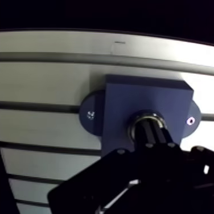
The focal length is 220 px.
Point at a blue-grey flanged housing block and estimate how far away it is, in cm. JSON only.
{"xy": [147, 95], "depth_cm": 17.7}
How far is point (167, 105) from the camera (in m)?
0.181
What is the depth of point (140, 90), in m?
0.175
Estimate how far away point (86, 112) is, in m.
0.197
